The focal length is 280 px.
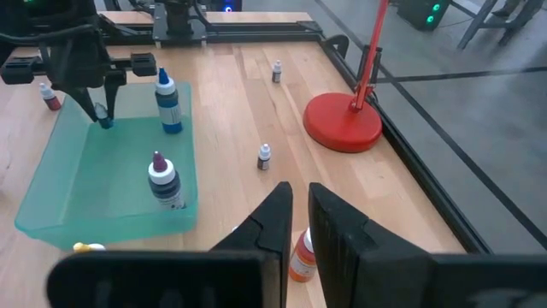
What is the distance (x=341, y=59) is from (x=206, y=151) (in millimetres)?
428

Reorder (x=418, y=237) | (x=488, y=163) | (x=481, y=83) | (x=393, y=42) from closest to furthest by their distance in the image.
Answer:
(x=418, y=237)
(x=488, y=163)
(x=481, y=83)
(x=393, y=42)

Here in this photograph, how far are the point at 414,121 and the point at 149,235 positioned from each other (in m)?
2.220

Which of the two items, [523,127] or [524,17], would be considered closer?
[523,127]

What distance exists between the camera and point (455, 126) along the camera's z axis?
7.117ft

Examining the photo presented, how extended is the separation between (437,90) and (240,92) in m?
2.510

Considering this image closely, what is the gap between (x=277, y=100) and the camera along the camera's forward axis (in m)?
0.573

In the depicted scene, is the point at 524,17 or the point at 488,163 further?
the point at 524,17

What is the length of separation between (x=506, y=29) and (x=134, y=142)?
15.595ft

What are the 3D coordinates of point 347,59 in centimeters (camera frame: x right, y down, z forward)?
(19.2, -23.8, 69.9)

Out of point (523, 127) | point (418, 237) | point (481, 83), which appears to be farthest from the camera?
point (481, 83)

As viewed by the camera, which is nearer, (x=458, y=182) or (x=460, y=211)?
(x=460, y=211)

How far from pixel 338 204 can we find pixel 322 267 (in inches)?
0.84

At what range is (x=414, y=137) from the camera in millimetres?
2019

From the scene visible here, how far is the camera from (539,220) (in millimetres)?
1638

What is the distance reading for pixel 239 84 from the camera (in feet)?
1.964

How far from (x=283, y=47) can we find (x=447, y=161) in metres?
1.677

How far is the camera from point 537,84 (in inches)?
109.25

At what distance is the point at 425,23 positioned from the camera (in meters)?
3.357

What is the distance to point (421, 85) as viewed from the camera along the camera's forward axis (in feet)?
8.268

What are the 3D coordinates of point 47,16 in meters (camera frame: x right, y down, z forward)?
(-0.231, -0.142, 0.285)

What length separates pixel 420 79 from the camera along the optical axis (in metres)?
2.603

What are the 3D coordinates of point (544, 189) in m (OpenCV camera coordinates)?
(1.799, 0.232, 1.817)
